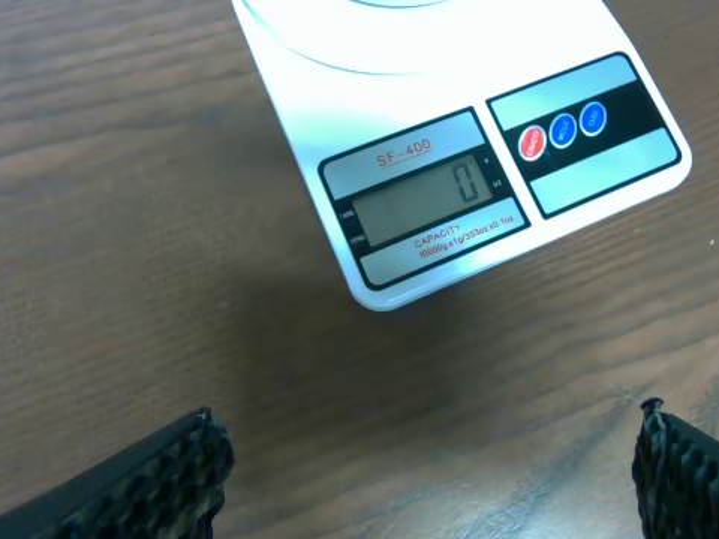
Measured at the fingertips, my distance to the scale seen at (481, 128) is 139 millimeters.
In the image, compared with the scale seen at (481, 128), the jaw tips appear lower.
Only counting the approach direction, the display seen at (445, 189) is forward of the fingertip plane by 115 millimeters.
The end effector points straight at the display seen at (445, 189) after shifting 6 millimeters to the right and 17 millimeters up.
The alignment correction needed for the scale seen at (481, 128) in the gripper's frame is 20 millimeters to the right and 37 millimeters up.
